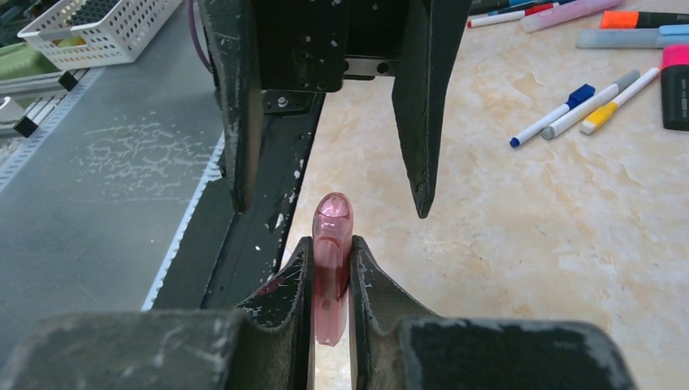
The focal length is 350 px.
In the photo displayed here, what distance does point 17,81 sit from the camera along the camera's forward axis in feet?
2.198

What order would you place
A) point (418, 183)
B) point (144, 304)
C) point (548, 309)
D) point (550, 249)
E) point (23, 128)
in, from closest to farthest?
point (418, 183)
point (548, 309)
point (550, 249)
point (144, 304)
point (23, 128)

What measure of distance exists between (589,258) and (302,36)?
26.8cm

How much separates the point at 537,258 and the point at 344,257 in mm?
228

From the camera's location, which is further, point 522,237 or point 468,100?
point 468,100

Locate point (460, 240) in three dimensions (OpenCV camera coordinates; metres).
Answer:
(0.101, 0.037, 0.306)

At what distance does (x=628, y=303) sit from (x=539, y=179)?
0.120m

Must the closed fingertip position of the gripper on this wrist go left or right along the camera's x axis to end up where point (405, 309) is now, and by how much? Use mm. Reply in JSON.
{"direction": "right", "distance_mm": 17}

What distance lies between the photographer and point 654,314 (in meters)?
0.240

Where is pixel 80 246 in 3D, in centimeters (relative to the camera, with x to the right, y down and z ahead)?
(-30.8, 5.7, 40.5)

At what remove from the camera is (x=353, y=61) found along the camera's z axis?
16.9 centimetres

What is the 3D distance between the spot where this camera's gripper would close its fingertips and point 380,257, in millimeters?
173

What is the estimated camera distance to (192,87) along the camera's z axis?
551 mm

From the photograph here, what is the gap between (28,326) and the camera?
357mm

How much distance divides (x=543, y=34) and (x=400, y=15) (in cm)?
37.1

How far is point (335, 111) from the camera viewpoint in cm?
44.4

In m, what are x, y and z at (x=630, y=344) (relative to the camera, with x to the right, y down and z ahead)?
(0.193, 0.099, 0.234)

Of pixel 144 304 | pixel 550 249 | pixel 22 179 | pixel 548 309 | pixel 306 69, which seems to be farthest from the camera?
pixel 22 179

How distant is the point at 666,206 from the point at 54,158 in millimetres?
745

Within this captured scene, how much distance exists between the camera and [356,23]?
16.4cm

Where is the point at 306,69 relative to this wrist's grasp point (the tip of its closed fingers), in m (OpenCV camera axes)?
(-0.014, -0.080, 0.014)

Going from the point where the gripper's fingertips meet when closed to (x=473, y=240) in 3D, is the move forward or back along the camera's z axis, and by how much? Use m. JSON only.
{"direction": "forward", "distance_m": 0.154}

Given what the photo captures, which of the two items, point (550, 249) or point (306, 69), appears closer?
point (306, 69)

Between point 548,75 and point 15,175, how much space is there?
74.6 centimetres

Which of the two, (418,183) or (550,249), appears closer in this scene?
(418,183)

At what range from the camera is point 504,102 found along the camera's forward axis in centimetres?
38.5

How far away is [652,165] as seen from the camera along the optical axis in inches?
11.92
